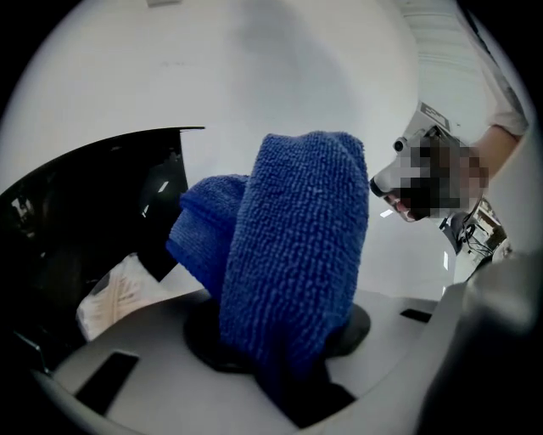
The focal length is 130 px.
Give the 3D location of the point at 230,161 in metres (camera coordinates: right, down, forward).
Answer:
(-0.117, -0.147, 0.327)

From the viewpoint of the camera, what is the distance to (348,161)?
0.244ft

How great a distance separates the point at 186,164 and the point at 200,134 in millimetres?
82

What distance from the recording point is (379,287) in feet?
1.252

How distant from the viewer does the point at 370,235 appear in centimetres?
37.8

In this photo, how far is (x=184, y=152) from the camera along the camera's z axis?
0.850ft

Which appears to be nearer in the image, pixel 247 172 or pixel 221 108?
pixel 221 108

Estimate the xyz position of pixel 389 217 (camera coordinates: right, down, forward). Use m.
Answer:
(0.419, 0.009, 0.370)

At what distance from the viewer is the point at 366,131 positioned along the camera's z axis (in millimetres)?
367

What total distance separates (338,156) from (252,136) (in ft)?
1.030

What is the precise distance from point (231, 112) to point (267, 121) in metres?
0.102

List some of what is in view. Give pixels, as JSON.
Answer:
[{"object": "bunched cloth", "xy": [298, 256]}]

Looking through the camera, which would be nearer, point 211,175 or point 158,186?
point 158,186

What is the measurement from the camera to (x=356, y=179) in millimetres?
72

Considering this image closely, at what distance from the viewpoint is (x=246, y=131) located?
0.989 feet

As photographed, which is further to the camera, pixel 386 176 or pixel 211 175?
pixel 211 175

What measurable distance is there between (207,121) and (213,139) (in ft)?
0.159

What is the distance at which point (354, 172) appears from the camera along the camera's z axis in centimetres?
7.3
